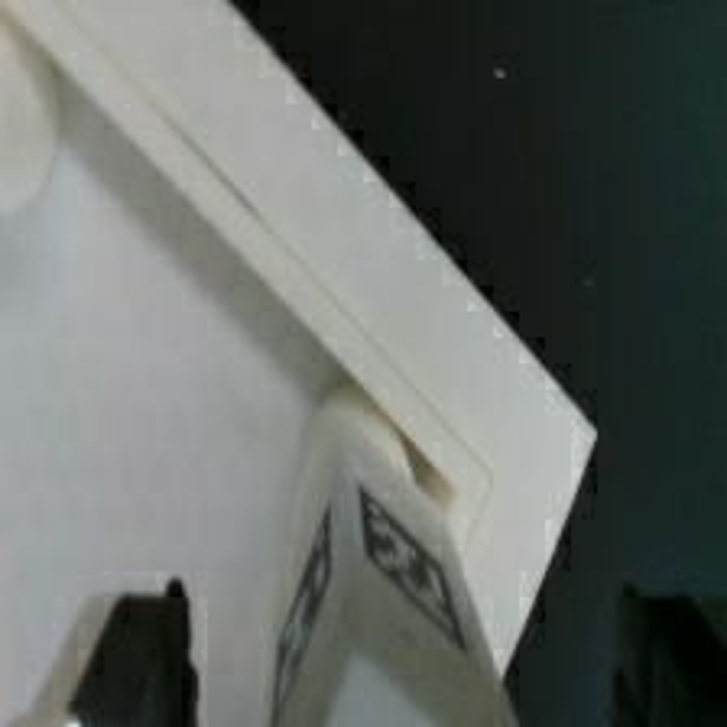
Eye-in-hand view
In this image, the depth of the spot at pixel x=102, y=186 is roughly 147 millimetres.
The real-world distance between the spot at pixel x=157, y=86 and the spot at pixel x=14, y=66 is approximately 41 millimetres.
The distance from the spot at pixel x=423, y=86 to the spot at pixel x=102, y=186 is 94 millimetres.
